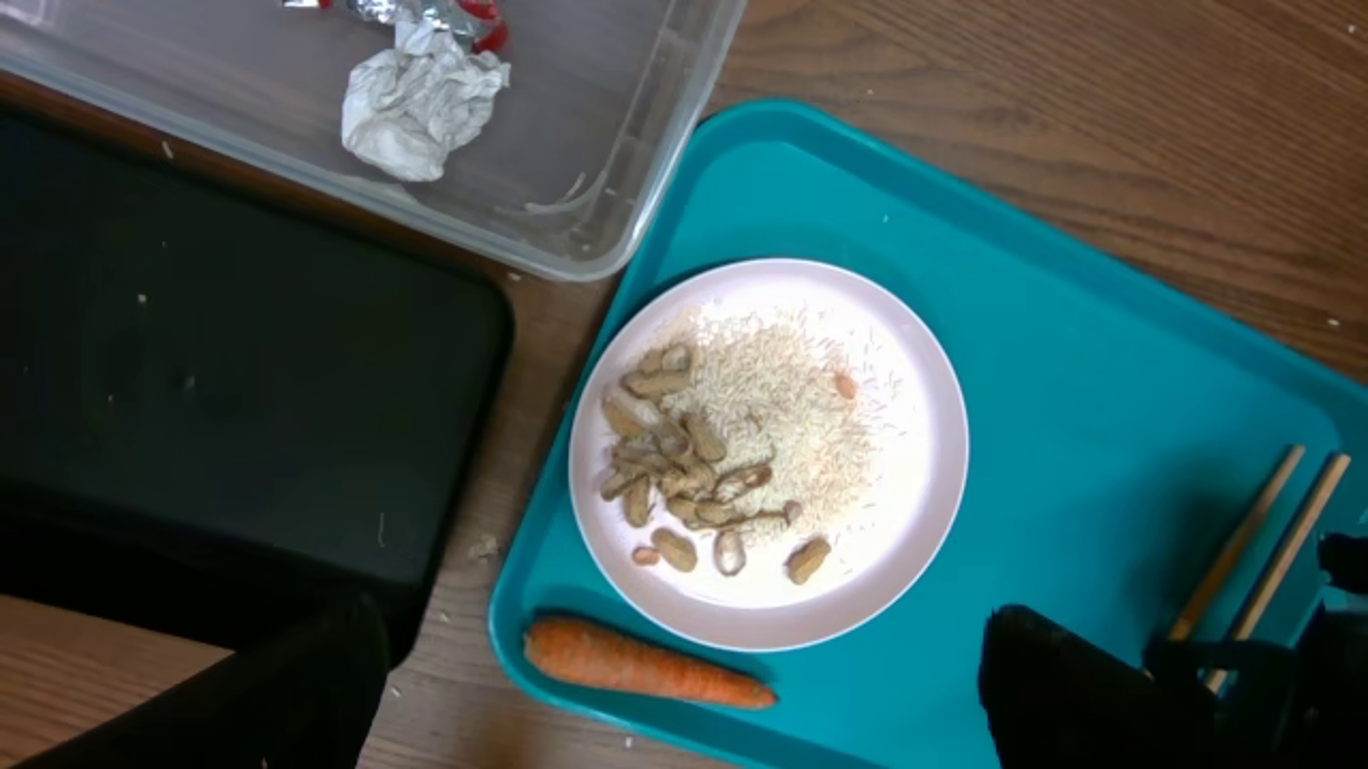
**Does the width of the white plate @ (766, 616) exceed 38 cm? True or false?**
false

